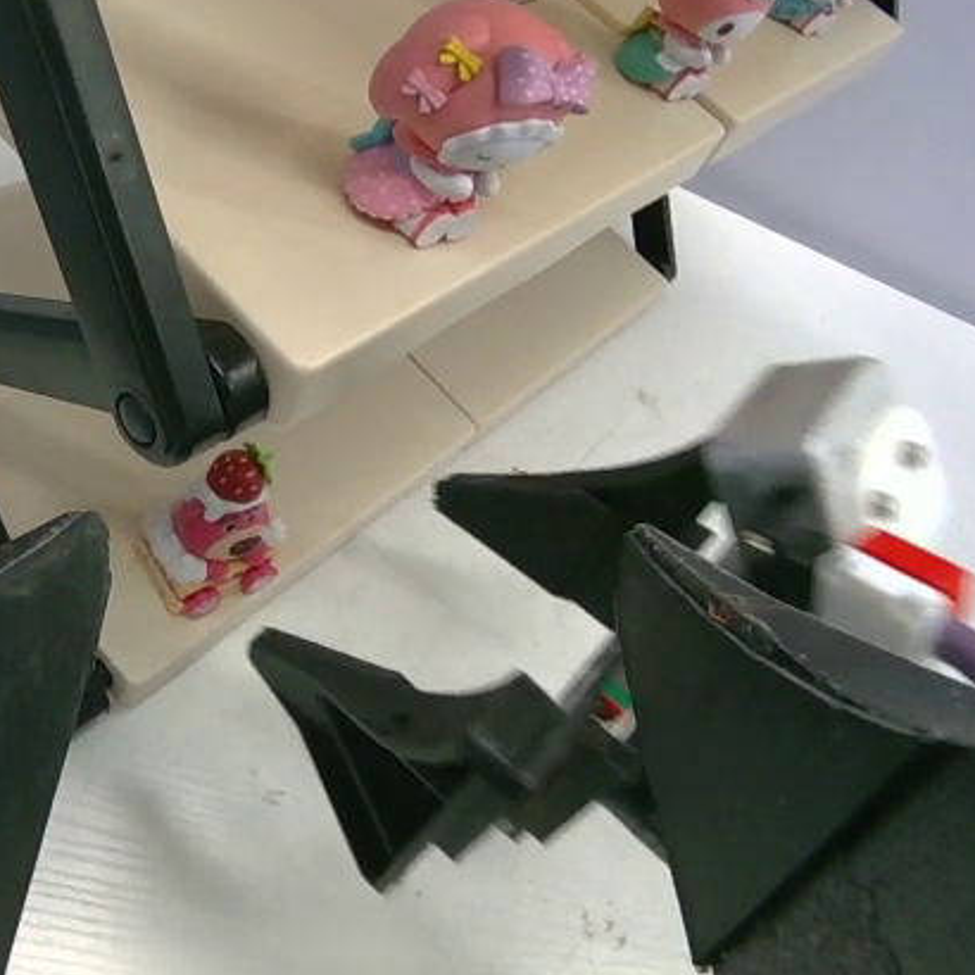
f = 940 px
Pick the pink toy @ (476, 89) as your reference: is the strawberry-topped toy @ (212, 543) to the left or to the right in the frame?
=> left
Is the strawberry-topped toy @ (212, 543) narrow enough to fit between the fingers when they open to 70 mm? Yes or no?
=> Yes.
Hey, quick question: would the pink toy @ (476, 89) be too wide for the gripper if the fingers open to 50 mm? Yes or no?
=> No.
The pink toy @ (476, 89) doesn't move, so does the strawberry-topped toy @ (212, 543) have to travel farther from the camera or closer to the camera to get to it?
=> closer
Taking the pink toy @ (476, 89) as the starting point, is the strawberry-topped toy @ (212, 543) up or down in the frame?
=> down
